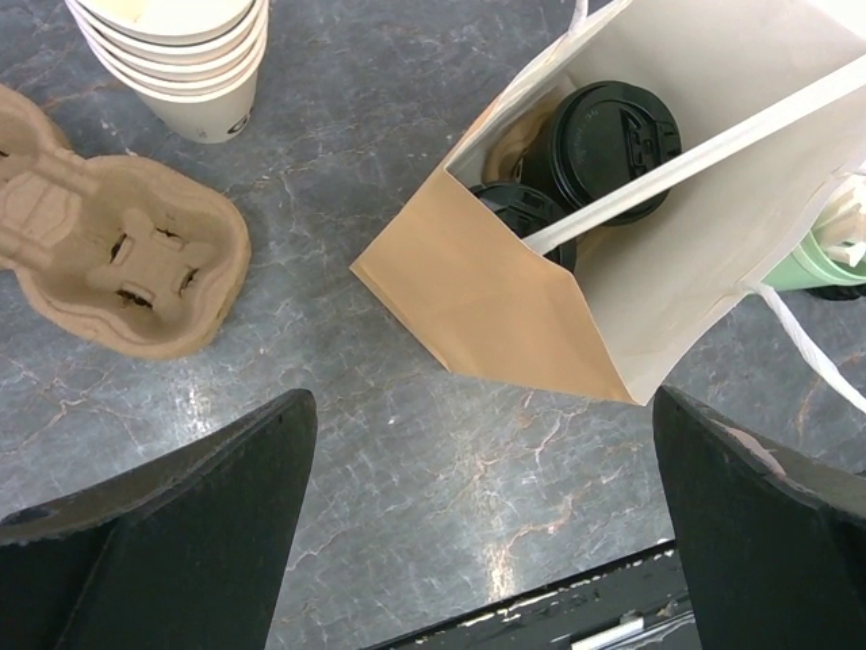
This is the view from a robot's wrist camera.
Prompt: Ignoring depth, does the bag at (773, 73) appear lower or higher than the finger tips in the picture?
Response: Higher

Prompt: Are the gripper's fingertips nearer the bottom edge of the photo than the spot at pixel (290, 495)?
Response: No

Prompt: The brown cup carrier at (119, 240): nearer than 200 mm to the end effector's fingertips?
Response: No

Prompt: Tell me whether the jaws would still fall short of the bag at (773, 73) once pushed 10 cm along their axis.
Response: Yes

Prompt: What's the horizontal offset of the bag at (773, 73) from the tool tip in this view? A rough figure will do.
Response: Right by 0.15 m

